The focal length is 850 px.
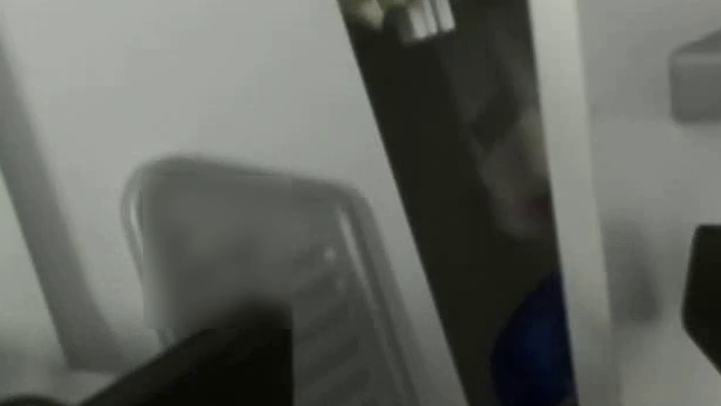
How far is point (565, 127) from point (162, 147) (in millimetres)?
74

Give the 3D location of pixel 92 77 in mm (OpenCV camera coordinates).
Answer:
(-41, -19, 127)

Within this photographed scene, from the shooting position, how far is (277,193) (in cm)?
14.5

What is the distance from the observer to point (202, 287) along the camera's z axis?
132 mm

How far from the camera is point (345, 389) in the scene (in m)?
0.15

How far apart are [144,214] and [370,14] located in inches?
3.17

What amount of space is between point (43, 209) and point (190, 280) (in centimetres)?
2.5

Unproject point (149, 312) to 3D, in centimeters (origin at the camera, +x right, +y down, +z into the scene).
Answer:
(-3.2, 1.6, 12.8)

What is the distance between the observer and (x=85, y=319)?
0.398 feet

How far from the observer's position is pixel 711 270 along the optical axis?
0.15 meters

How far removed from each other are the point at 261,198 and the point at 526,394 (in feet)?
0.78

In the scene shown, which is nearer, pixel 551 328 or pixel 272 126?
pixel 272 126

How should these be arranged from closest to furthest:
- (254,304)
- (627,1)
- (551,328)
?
(254,304), (627,1), (551,328)

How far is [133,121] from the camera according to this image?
131 millimetres

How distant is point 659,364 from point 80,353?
4.53 inches

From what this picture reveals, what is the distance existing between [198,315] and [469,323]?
249mm

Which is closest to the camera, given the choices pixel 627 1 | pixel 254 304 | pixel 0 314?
pixel 0 314

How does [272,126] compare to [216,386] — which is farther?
[272,126]

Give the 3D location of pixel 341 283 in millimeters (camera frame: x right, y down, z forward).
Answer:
(-4, 14, 151)

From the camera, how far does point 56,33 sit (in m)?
0.12

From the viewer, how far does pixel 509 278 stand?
374 millimetres

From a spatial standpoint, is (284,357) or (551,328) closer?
(284,357)

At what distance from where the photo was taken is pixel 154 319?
0.418 feet
